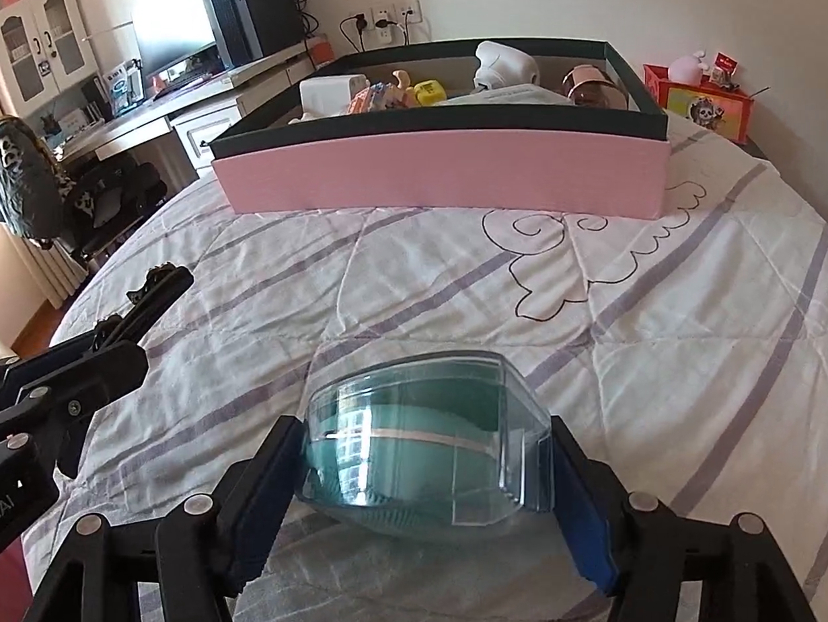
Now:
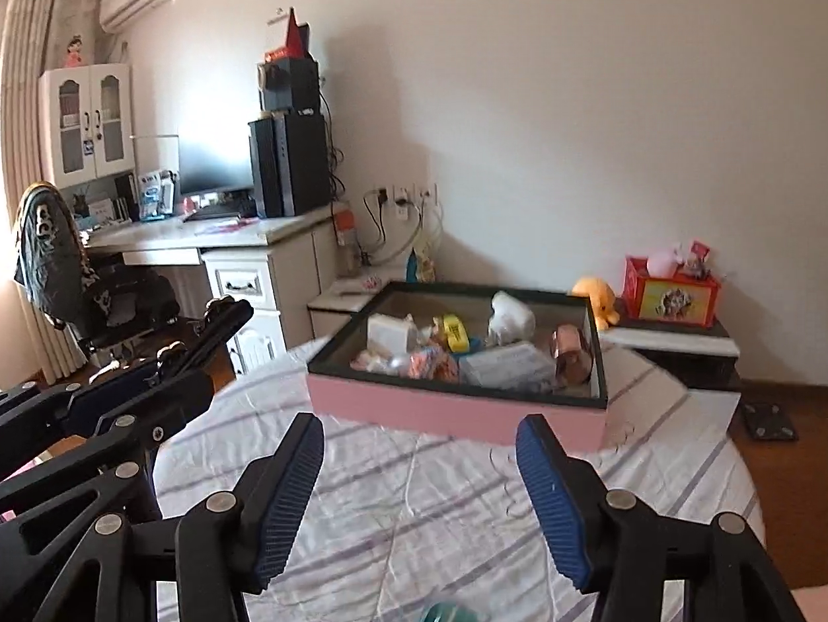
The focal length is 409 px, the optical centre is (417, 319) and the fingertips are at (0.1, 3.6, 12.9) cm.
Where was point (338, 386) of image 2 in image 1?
[252, 160]
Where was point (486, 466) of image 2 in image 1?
[477, 239]
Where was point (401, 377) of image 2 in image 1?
[334, 120]
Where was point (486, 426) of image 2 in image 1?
[473, 175]
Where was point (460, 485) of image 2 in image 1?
[432, 272]
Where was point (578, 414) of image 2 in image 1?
[619, 139]
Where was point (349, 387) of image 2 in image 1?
[267, 156]
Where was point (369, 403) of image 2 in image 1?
[294, 174]
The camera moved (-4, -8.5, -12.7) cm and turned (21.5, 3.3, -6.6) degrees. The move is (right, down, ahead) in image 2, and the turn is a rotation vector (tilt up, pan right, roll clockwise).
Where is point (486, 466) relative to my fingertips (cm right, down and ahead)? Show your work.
In image 1: (477, 239)
Lens distortion: too large to triangulate
Depth: about 32.4 cm
Right of the camera: about 5.9 cm
Down from the camera: about 12.3 cm
From the fingertips = (right, down, depth) - fingertips = (5.9, 12.3, 32.4) - (0.1, 3.6, 12.9) = (5.8, 8.7, 19.5) cm
Between the fingers? no
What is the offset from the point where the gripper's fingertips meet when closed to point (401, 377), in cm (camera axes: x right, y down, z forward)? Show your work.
In image 1: (334, 120)
Lens distortion: too large to triangulate
Depth: about 35.5 cm
Right of the camera = (x - centre x) * depth / focal length = (401 - 417) * 35.5 / 409 = -1.4 cm
Down from the camera = (y - centre y) * depth / focal length = (377 - 319) * 35.5 / 409 = 5.0 cm
From the fingertips = (right, down, depth) - fingertips = (-1.4, 5.0, 35.5) - (0.1, 3.6, 12.9) = (-1.5, 1.4, 22.6) cm
Between the fingers? no
